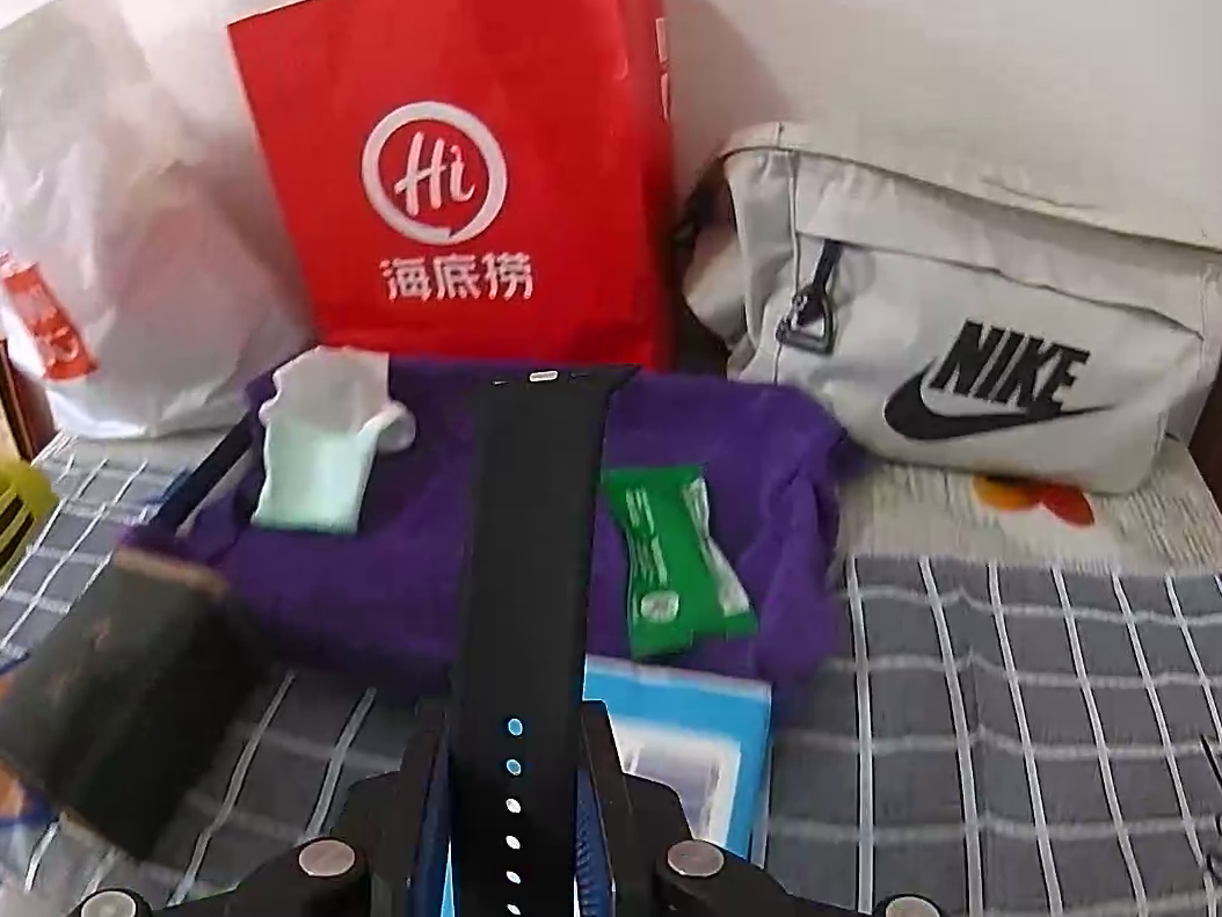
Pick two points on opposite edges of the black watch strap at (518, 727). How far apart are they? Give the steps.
True size ≈ 1.8 cm
Endpoints: (450, 721), (581, 733)
Size in the image = √((581 - 450)² + (733 - 721)²) = 132 px
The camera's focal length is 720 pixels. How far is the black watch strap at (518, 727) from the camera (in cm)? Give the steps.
Depth = focal length × true size / size in the image = 720 × 1.8 / 132 = 9.8 cm
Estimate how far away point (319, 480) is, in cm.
37.7
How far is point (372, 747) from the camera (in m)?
0.284
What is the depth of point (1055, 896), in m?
0.181
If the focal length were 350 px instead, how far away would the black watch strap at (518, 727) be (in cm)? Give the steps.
Depth = focal length × true size / size in the image = 350 × 1.8 / 132 = 4.8 cm
